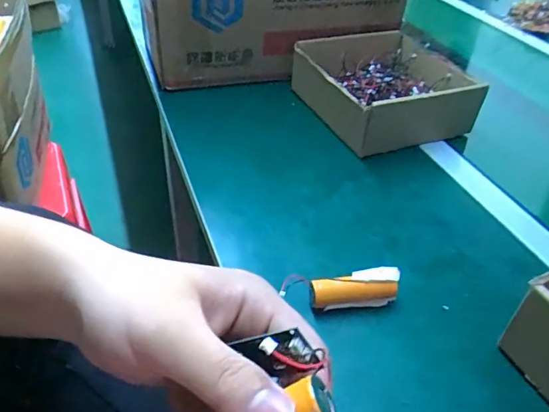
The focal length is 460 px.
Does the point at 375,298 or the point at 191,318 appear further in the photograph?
the point at 375,298

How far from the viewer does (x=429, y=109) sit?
556 mm

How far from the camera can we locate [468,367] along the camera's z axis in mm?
360

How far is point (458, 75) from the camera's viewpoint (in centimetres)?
63.6

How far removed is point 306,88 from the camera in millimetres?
653

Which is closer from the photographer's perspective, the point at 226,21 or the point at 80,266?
the point at 80,266

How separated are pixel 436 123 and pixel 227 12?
31.1 cm

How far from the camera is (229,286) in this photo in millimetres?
219

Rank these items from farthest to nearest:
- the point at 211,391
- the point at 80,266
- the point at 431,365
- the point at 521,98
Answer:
1. the point at 521,98
2. the point at 431,365
3. the point at 80,266
4. the point at 211,391

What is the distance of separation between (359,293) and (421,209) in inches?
6.61

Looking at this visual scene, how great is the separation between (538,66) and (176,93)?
0.922 metres

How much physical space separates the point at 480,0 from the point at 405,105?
3.106 ft

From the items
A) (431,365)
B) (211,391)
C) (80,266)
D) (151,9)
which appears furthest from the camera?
(151,9)

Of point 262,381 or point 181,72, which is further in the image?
point 181,72

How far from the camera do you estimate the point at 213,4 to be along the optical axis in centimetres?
61.4

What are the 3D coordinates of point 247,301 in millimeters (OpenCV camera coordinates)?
(-13, 44, 216)

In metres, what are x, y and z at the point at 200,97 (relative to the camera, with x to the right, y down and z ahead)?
(-0.111, -0.163, 0.694)

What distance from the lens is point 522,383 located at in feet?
1.138

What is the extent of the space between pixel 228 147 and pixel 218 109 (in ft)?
0.196

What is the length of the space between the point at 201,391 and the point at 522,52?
120.8 cm

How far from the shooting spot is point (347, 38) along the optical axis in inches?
27.18

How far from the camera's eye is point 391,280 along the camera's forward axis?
0.385m

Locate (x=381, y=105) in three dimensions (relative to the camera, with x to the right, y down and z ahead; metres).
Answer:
(0.123, -0.115, 0.530)
